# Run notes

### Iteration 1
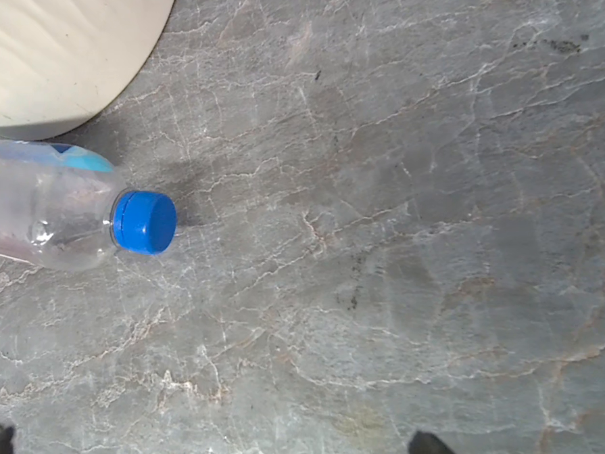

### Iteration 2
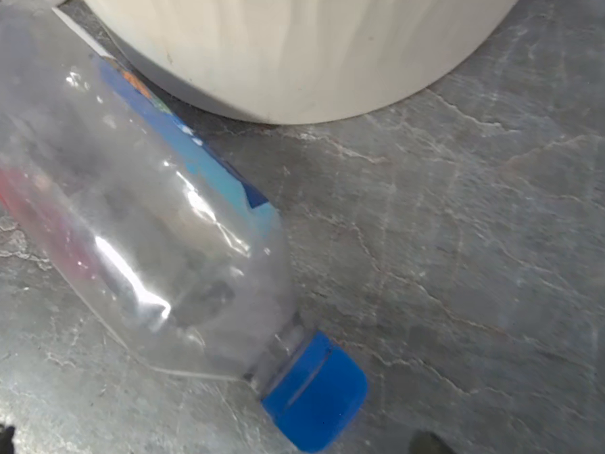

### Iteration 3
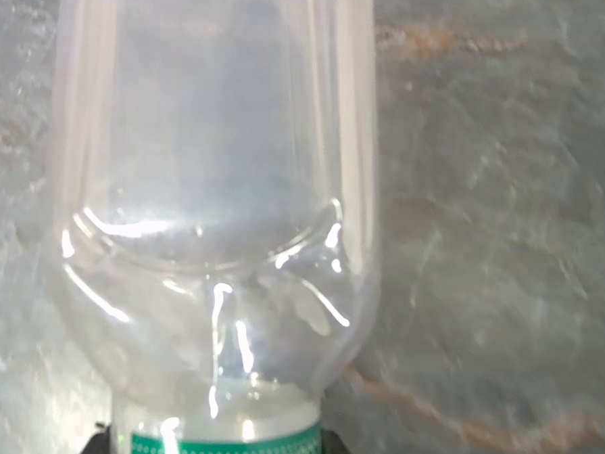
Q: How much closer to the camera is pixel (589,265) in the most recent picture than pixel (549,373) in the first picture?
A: 64 millimeters
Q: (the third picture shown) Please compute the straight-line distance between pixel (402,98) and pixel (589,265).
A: approx. 68 millimeters
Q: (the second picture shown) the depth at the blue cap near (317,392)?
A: approx. 138 millimeters
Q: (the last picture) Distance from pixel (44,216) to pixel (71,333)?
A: approx. 41 millimeters
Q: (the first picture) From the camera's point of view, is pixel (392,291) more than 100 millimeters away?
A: yes
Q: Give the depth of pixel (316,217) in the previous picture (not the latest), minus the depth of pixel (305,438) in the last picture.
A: 119 millimeters
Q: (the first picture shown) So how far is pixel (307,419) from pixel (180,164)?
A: approx. 146 millimeters
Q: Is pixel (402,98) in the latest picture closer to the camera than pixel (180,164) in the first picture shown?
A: yes
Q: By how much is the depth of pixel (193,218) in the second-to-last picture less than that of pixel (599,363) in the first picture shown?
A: 77 millimeters
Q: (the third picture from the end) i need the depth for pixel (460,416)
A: approx. 215 millimeters
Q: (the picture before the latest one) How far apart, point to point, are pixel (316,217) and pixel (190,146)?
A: approx. 71 millimeters
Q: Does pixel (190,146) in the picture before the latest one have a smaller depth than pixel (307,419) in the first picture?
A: yes
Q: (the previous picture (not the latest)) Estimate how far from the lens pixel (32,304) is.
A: approx. 184 millimeters
